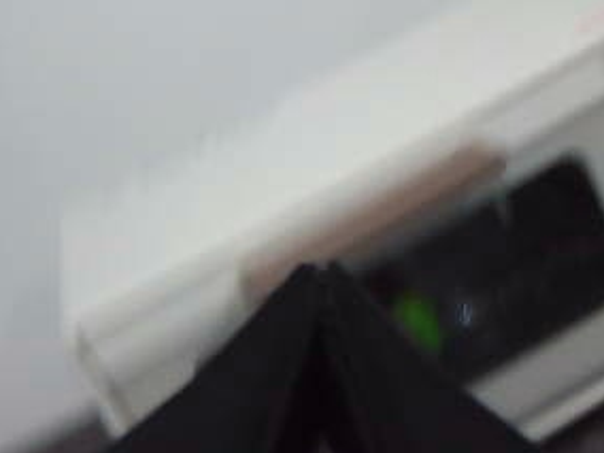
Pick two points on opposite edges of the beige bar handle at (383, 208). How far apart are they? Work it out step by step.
Real span: about 12.8 cm
Endpoints: (241, 284), (493, 150)
Span in pixels = sqrt((493 - 241)^2 + (284 - 150)^2) = 285 px
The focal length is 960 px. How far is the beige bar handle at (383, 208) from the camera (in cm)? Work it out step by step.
Distance from the camera = focal length * real span / span in pixels = 960 * 12.8 / 285 = 43.1 cm
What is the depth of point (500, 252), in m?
0.489
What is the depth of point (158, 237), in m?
0.491
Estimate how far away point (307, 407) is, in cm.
10.7
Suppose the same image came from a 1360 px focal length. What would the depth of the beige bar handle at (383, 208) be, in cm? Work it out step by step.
Distance from the camera = focal length * real span / span in pixels = 1360 * 12.8 / 285 = 61.1 cm
